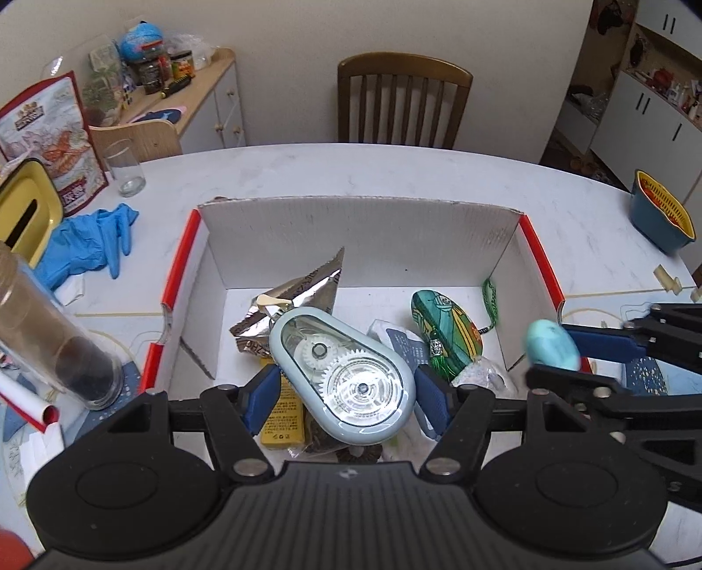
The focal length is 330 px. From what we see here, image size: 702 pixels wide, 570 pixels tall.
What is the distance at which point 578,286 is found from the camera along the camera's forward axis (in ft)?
1.155

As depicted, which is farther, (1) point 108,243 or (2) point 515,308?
(1) point 108,243

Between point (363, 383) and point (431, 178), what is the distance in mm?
388

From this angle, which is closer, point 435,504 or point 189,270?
point 435,504

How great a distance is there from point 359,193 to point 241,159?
0.201 meters

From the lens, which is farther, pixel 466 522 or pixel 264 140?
pixel 264 140

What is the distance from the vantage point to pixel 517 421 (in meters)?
0.089

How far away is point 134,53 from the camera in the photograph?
595 millimetres

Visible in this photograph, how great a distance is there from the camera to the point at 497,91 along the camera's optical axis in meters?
0.982

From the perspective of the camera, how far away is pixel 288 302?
8.57 inches

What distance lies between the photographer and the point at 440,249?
0.956ft

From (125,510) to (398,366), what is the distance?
0.420 feet

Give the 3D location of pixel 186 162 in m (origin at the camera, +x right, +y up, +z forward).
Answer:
(-0.264, 0.213, 0.463)

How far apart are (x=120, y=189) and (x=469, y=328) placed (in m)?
0.508

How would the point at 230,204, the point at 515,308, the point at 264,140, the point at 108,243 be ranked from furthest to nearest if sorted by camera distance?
the point at 264,140, the point at 108,243, the point at 515,308, the point at 230,204

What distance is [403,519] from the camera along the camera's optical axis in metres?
0.044

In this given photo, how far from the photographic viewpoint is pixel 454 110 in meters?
0.968

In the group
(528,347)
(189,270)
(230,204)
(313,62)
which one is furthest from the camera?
(313,62)

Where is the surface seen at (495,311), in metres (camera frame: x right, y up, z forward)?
(0.149, -0.020, 0.307)

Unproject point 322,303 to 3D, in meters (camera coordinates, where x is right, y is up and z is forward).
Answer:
(-0.017, -0.008, 0.232)

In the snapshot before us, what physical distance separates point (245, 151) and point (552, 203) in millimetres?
510

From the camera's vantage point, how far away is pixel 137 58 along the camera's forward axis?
1.987 feet

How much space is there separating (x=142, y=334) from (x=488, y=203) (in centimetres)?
47.0
